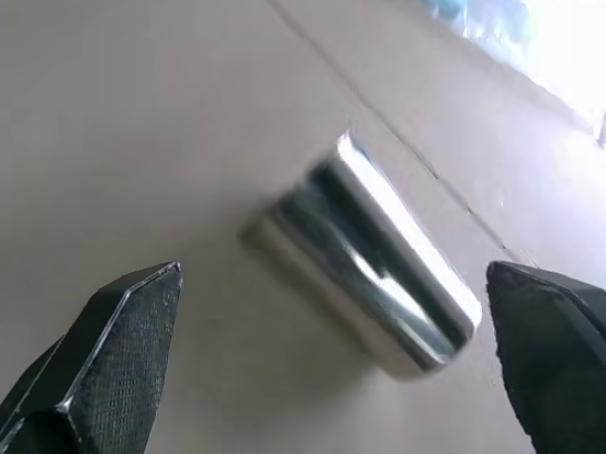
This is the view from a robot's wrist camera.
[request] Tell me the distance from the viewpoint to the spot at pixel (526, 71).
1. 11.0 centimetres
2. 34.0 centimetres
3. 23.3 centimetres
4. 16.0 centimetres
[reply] 2
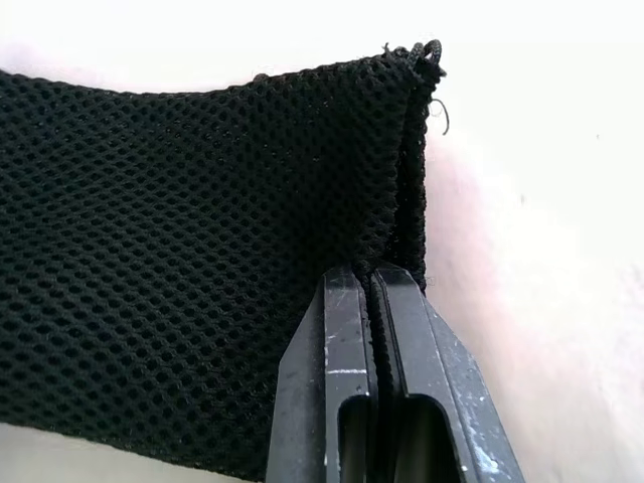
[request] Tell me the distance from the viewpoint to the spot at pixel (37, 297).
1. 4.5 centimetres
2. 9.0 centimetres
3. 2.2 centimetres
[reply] 2
